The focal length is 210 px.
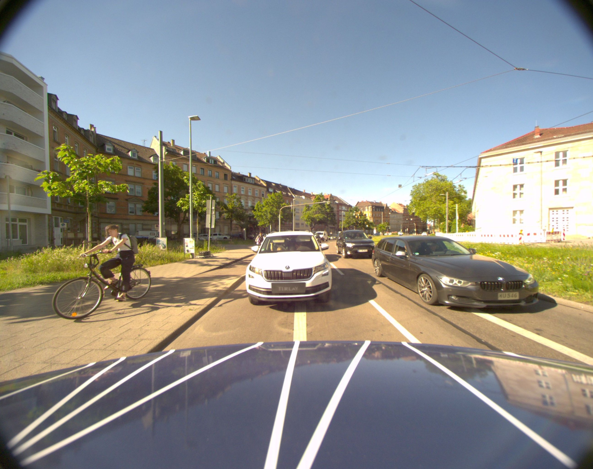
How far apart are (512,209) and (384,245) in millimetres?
34896

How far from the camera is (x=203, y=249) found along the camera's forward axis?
58.1ft

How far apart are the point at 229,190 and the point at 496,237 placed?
2095 inches

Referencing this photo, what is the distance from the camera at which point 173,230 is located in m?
45.0

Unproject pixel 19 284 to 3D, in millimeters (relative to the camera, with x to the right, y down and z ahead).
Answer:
(-8486, 1466, 6351)

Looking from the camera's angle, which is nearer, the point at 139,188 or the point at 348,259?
the point at 348,259

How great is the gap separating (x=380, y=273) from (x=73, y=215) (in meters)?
39.6

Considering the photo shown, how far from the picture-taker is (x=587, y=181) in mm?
24749

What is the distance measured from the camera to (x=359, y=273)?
8.44 m

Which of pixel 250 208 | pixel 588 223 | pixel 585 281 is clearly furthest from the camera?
pixel 250 208

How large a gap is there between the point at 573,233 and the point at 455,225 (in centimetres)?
1536

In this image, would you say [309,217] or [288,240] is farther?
[309,217]

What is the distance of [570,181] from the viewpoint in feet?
83.9

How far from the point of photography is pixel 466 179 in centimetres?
1634

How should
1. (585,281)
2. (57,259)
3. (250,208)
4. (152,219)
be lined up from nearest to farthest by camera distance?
(585,281)
(57,259)
(152,219)
(250,208)

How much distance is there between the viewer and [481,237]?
73.1ft

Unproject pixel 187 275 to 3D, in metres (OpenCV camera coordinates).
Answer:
(-4.43, 1.55, 8.33)

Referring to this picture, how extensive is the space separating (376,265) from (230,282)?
16.7ft

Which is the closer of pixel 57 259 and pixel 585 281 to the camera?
pixel 585 281

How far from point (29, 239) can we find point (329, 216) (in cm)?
5244

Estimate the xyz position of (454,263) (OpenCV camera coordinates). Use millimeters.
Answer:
(3518, 588, 4681)

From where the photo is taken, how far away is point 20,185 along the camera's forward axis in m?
21.7

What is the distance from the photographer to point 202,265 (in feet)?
35.4
